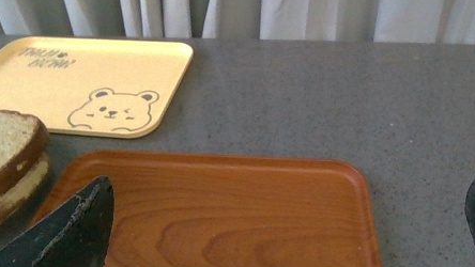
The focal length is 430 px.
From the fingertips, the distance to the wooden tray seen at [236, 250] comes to 0.288 m.
